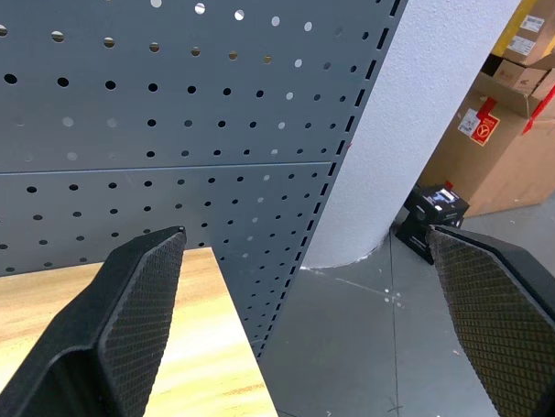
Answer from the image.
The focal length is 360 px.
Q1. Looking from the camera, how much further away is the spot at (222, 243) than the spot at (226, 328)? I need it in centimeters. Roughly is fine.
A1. 7 cm

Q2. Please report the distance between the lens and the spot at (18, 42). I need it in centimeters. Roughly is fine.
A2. 18 cm

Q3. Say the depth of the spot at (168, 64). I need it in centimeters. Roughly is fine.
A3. 22 cm

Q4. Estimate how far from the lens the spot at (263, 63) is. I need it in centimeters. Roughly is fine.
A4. 25 cm

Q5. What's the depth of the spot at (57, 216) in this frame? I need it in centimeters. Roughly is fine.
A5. 26 cm

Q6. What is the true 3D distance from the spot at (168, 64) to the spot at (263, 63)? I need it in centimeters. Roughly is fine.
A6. 7 cm

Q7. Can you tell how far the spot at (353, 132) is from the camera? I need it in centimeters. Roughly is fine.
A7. 35 cm

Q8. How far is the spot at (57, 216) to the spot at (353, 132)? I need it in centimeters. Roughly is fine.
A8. 26 cm

